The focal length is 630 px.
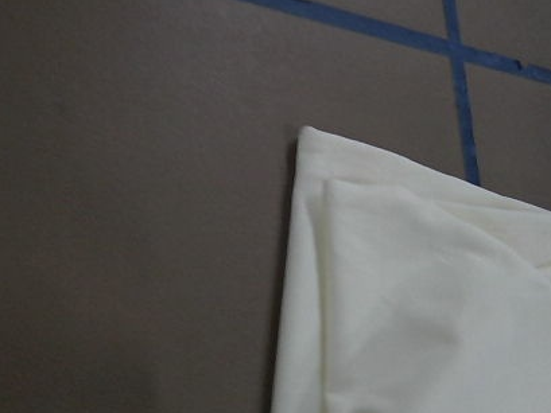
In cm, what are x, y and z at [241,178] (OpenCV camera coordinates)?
(-1.5, -1.2, 27.3)

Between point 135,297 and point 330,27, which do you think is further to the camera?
point 330,27

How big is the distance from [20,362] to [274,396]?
0.308 feet

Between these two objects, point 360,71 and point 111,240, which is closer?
point 111,240

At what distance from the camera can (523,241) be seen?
313mm

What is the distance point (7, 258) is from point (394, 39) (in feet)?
0.72

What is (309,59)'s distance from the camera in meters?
0.30

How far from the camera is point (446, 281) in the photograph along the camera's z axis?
280 mm

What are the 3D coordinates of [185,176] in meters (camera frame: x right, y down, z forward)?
(-0.038, -0.012, 0.263)

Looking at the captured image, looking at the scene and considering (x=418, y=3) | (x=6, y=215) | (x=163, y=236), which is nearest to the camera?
(x=6, y=215)

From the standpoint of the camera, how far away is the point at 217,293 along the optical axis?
0.25 metres

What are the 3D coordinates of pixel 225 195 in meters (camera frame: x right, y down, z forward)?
(-0.021, -0.005, 0.268)

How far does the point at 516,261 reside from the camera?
297 millimetres

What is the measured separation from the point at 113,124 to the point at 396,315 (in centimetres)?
14.3

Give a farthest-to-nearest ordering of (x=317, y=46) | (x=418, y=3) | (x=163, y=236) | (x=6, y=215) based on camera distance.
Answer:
(x=418, y=3) > (x=317, y=46) > (x=163, y=236) > (x=6, y=215)

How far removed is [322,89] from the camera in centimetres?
30.3

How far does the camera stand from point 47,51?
0.25 m

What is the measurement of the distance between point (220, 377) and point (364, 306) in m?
0.07

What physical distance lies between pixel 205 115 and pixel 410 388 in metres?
0.14

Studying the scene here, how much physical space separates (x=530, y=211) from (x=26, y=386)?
0.816 ft

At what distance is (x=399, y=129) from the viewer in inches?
12.38

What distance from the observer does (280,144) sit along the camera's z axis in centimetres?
28.5
